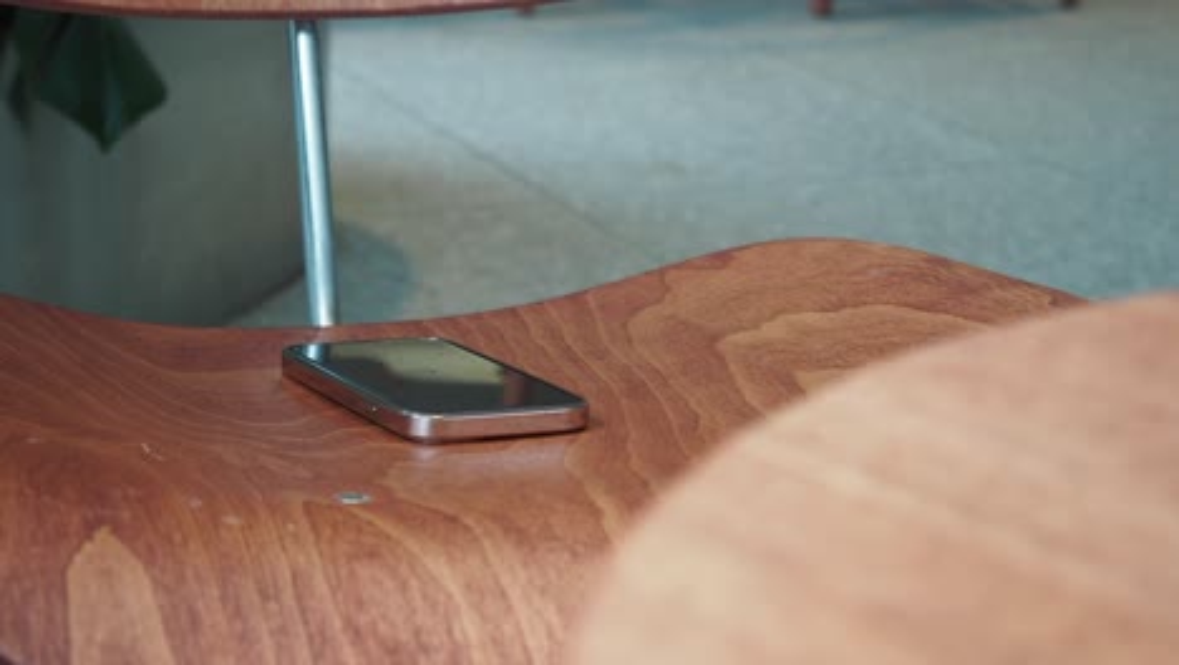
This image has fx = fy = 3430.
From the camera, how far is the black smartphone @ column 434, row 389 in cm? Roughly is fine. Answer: 147 cm.
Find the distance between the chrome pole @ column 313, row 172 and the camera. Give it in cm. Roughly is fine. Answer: 174 cm.
